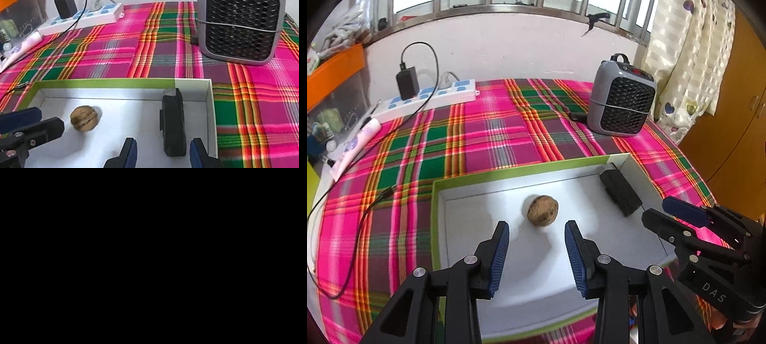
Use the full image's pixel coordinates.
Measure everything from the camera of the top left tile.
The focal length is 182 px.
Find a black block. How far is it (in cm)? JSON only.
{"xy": [174, 127], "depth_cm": 15.8}
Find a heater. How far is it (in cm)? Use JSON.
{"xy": [241, 15], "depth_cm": 18.9}
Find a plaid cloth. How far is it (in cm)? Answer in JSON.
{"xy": [295, 136], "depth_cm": 16.0}
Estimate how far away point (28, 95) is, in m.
0.204
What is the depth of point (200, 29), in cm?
22.6
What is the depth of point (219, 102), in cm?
20.6
